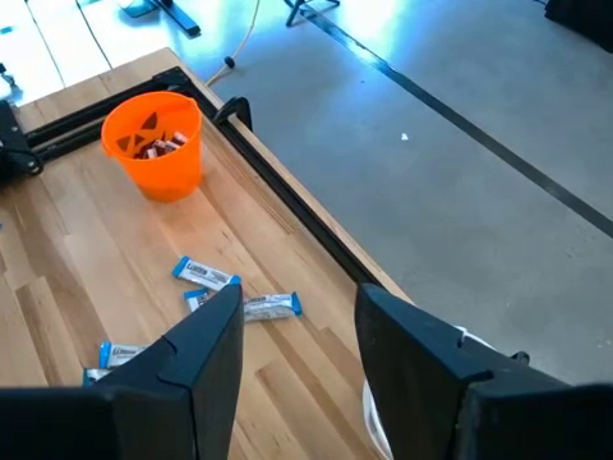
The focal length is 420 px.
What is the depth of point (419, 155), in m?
1.864
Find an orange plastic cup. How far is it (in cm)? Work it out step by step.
Location: (160, 114)
Opposite edges: (151, 92), (151, 198)
Apparent size = 198 - 92 = 106 px
Real size ≈ 16.8 cm
Depth = focal length · real size / apparent size = 420 · 16.8 / 106 = 66.6 cm
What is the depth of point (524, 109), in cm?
200.2
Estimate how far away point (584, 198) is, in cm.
169.3
